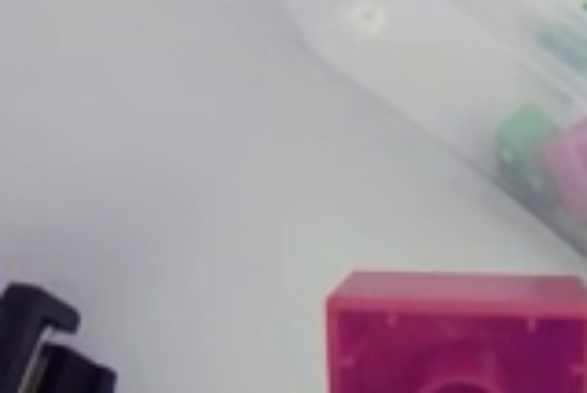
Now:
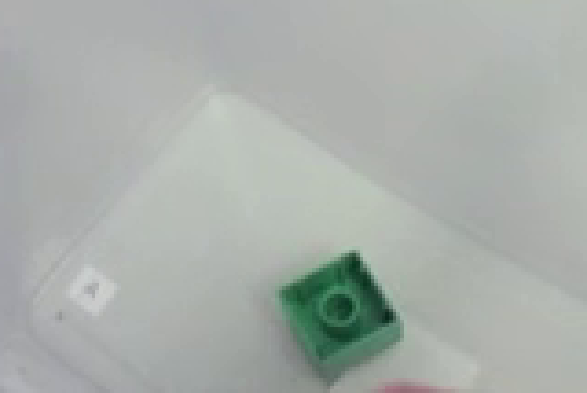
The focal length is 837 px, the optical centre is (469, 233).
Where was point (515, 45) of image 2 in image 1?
out of view
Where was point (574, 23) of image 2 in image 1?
out of view
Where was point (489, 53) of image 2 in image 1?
out of view
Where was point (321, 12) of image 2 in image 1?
out of view
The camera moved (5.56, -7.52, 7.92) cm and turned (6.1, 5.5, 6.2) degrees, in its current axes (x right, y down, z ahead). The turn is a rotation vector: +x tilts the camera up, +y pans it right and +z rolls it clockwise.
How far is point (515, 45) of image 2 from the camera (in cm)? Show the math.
Same point in image 1: out of view, so can't triangulate
Depth ≈ 23.3 cm
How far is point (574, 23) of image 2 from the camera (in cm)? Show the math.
Same point in image 1: out of view, so can't triangulate
Depth ≈ 21.5 cm
